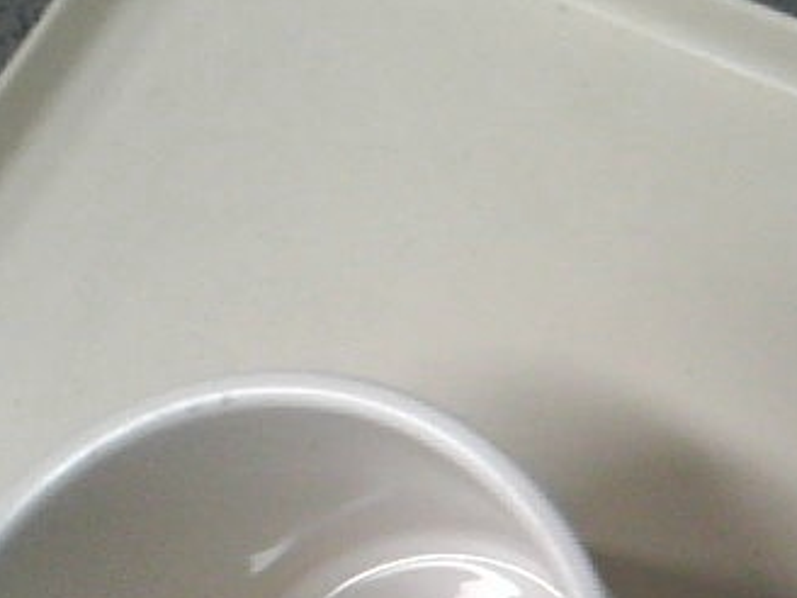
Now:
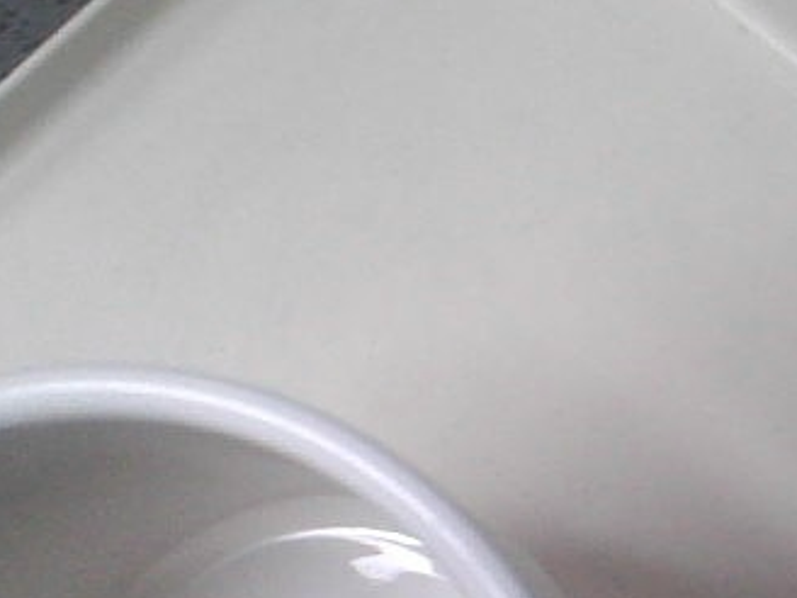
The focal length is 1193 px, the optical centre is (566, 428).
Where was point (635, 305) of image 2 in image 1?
[525, 291]
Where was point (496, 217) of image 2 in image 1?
[372, 247]
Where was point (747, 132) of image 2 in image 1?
[593, 99]
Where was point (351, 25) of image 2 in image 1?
[196, 111]
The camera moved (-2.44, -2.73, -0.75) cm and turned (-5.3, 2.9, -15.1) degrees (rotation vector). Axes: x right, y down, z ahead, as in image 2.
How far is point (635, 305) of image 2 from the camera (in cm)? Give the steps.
Match in image 1: (525, 291)
Lens distortion: small
With the camera's turn undone = (525, 291) rotated by (5.3, -2.9, 15.1) degrees = (516, 164)
Disparity in y = 164 - 305 = -141 px
Pixels from centre = 164 - 428 = -264 px
Depth = (focal length · move down - pixels from centre · move ahead) / disparity = (1193 · (-2.73) - (-264) · (-0.75)) / (-141) = (-3256.89 - 198) / (-141) = -3454.89 / (-141) = 24.5 cm
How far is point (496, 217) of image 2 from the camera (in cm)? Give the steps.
Match in image 1: (372, 247)
Lens distortion: small
With the camera's turn undone = (372, 247) rotated by (5.3, -2.9, 15.1) degrees = (376, 77)
Disparity in y = 77 - 217 = -140 px
Pixels from centre = 77 - 428 = -351 px
Depth = (focal length · move down - pixels from centre · move ahead) / disparity = (1193 · (-2.73) - (-351) · (-0.75)) / (-140) = (-3256.89 - 263.25) / (-140) = -3520.14 / (-140) = 25.1 cm
